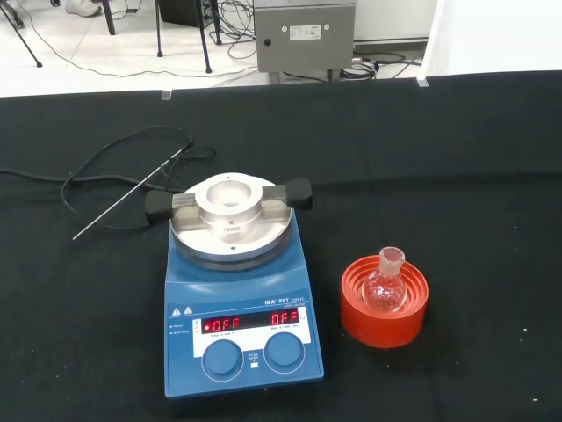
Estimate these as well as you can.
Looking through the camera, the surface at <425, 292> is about 58.9 centimeters away.
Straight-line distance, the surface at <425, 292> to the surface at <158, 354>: 30.0 centimeters.
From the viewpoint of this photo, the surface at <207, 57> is 275.7 centimeters away.
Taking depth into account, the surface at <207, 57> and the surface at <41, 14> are 132.7 centimeters apart.
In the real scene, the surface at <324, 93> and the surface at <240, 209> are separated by 51.0 centimeters, point to point.
